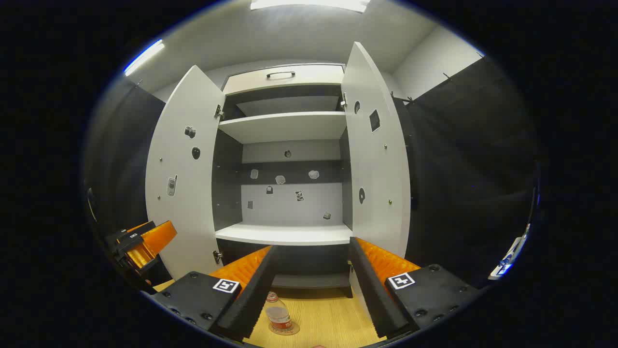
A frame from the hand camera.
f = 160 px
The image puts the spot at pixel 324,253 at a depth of twenty-nine inches.
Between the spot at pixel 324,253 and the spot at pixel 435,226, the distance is thirty-two inches.
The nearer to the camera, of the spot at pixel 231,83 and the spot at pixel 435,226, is the spot at pixel 231,83.
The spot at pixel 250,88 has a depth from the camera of nineteen inches.
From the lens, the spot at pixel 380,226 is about eleven inches away.
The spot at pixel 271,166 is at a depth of thirty inches.
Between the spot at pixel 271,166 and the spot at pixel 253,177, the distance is five inches.
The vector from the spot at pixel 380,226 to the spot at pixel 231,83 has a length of thirty-one inches.
